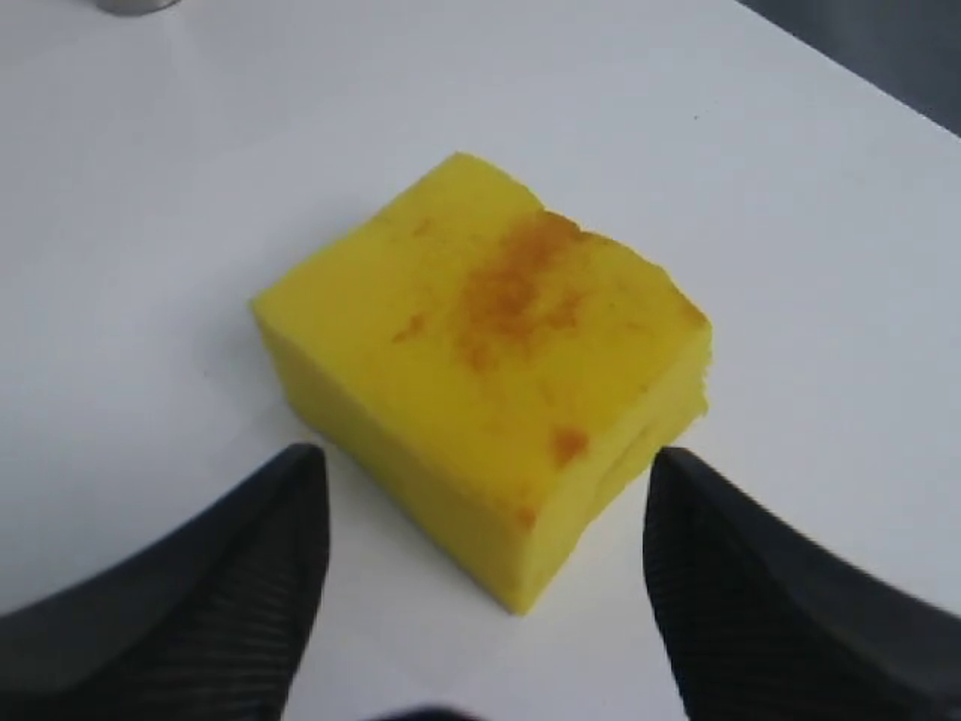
The thick yellow foam sponge near column 482, row 344 sits 10.7 centimetres from the gripper's fingertips.
